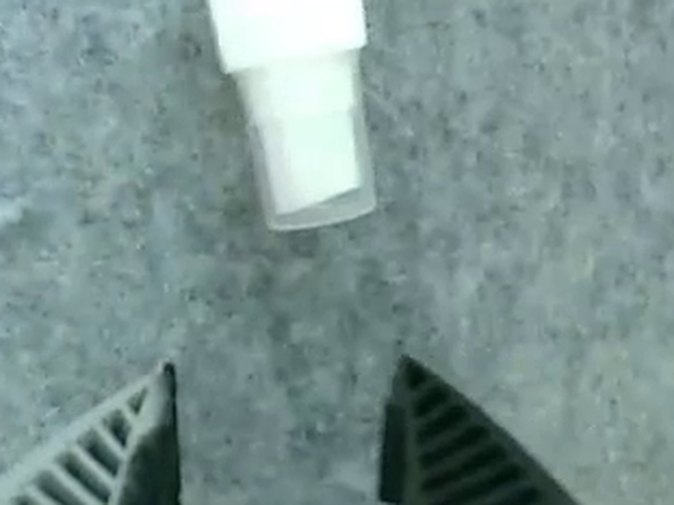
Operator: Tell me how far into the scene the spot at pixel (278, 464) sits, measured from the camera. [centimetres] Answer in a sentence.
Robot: It's about 16.4 cm away.
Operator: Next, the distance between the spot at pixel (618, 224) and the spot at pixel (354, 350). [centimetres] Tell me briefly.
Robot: Roughly 5.8 cm in a straight line.
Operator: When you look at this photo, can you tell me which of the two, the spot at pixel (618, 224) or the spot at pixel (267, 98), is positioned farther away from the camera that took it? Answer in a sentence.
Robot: It's the spot at pixel (618, 224).
